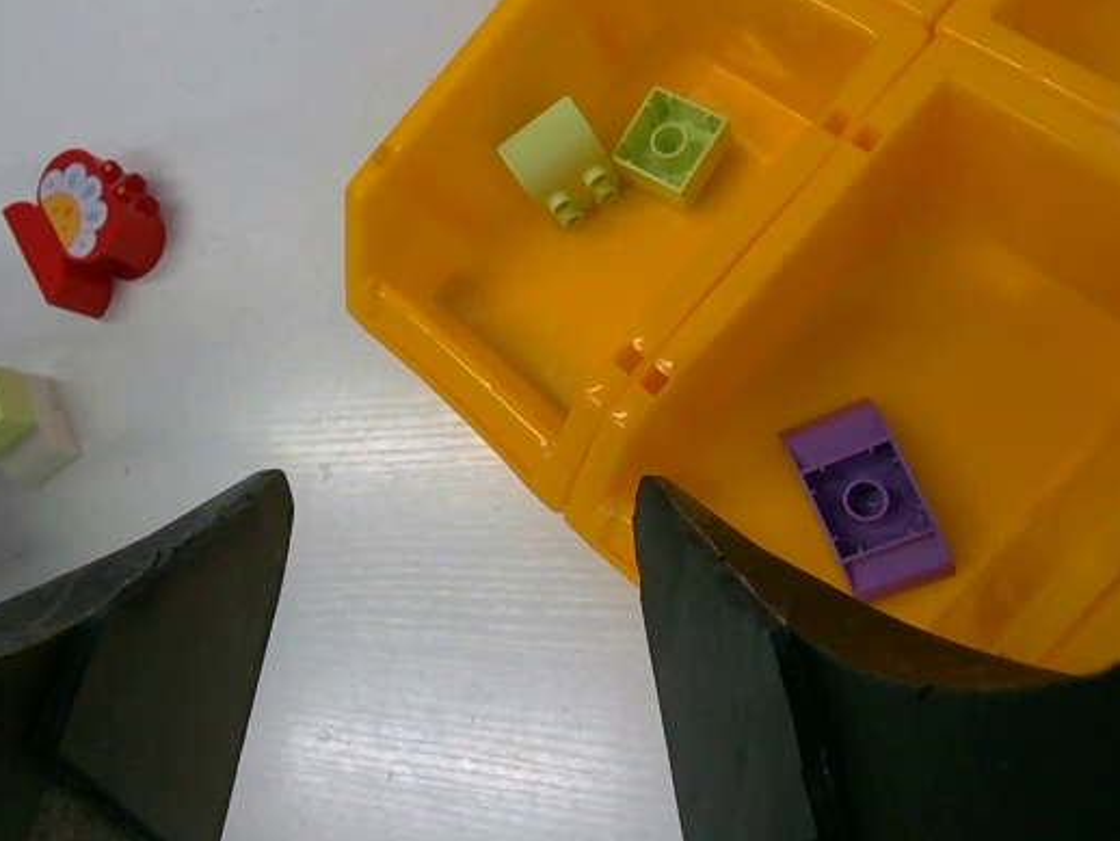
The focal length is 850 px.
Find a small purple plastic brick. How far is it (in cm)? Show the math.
Location: (883, 528)
Edges: (829, 415), (909, 588)
Apparent size = sqrt((909 - 829)^2 + (588 - 415)^2) = 191 px
True size ≈ 5.8 cm
Distance = focal length * true size / apparent size = 850 * 5.8 / 191 = 25.8 cm
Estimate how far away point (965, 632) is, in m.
0.243
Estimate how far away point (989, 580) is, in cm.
25.7
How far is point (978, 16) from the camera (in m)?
0.225
